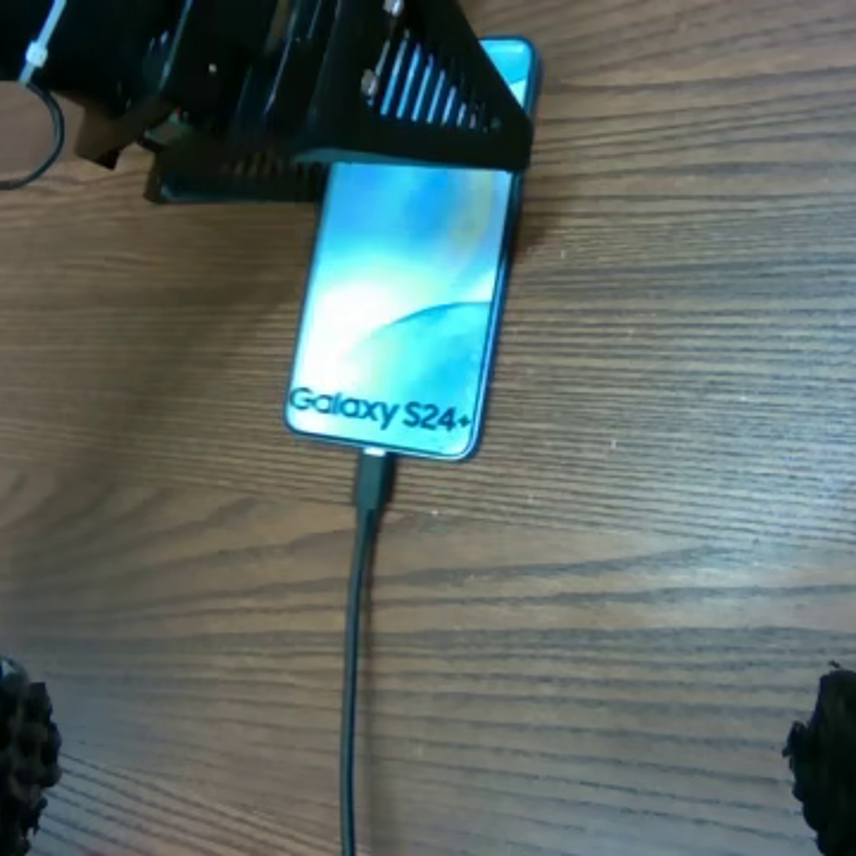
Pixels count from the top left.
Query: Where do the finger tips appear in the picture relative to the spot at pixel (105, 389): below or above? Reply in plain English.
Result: In the picture, the finger tips are below the spot at pixel (105, 389).
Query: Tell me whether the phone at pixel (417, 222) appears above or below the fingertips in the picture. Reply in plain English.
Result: In the picture, the phone at pixel (417, 222) is above the fingertips.
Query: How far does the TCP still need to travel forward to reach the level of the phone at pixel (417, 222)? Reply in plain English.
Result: Ignoring sideways offset, the phone at pixel (417, 222) is ahead of the fingertips along the tool axis by 226 mm.
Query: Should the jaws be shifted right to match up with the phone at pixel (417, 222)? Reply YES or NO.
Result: NO
